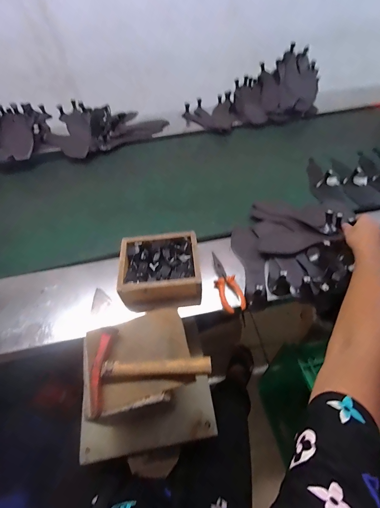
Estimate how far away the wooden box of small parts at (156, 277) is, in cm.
60.4
